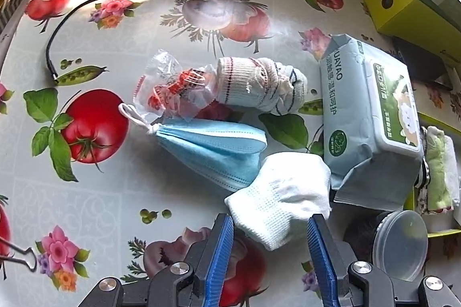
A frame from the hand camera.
[request] The rolled white sock won't move. To reach it, does the striped sock roll go up or down in the image?
[reply] down
[request] What horizontal direction, left or right, takes the rolled white sock to the crinkled plastic packet in this picture?
[reply] left
[request] Getting the crinkled plastic packet to the striped sock roll means moving it which way on screen, right or left?
[reply] right
[request] Where the rolled white sock near column 284, row 196 currently is, that's where the blue face mask near column 216, row 148 should go; what's the move in the camera's left/right, up/down and forward/back directions? Answer in cm. A rough figure will do. Count right and down and forward as positive.
[reply] (+5, +3, -1)
[request] Toward the crinkled plastic packet, does the rolled white sock need to move up or down in the image?
[reply] up
